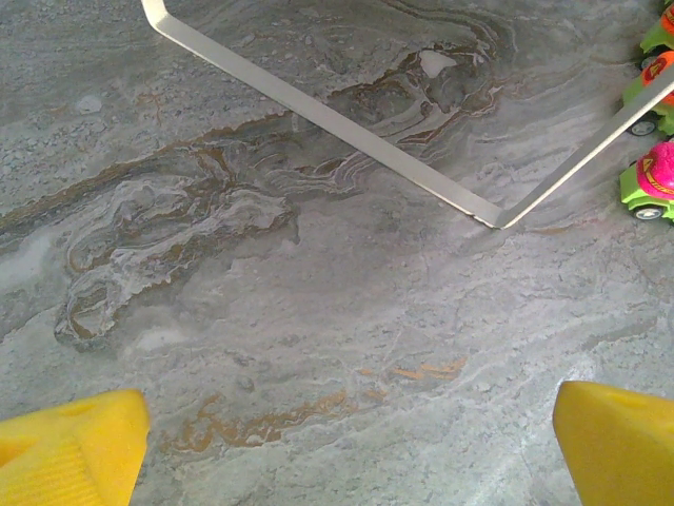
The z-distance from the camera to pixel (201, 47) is 0.210 m.
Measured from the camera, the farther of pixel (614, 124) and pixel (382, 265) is pixel (382, 265).
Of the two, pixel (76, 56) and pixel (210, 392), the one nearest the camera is pixel (210, 392).
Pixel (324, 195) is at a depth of 0.194 m.
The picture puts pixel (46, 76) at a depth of 0.192 m.
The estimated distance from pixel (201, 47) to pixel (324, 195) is 0.102 m.
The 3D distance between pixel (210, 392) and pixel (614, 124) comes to 0.170 m.
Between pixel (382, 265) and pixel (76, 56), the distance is 0.178 m.
